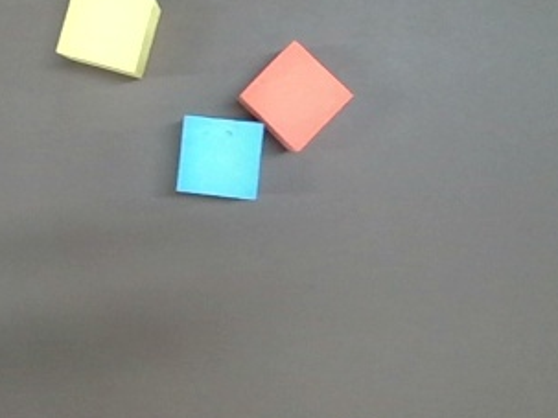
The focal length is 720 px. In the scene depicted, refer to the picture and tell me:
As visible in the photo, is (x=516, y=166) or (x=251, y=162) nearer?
(x=251, y=162)

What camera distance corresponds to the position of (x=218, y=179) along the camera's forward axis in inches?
21.40

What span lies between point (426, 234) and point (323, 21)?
0.650 ft

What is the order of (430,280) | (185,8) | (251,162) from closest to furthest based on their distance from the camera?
(251,162), (185,8), (430,280)

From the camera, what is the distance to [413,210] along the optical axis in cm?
61.8

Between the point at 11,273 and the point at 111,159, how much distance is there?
0.434 feet

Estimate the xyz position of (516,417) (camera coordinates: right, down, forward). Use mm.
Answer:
(198, 176, 642)

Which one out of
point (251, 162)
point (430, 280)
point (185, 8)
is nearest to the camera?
point (251, 162)

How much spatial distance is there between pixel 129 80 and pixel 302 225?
0.191 metres

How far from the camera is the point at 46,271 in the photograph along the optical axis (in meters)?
0.597

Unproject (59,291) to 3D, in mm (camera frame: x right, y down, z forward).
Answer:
(-189, 72, 600)

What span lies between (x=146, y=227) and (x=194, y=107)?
0.359 ft

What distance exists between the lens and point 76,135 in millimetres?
588

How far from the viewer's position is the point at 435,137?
61.4 centimetres

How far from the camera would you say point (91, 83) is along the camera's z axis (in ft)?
1.920

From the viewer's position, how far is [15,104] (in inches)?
22.87

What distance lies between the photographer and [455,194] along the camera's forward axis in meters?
0.620

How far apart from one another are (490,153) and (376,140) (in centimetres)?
9.5

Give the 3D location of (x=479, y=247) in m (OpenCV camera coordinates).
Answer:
(0.165, 0.032, 0.625)

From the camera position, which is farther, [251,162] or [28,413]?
[28,413]

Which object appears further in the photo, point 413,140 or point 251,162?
point 413,140

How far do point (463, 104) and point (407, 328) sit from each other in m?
0.194

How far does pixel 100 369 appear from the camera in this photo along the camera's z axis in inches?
23.99
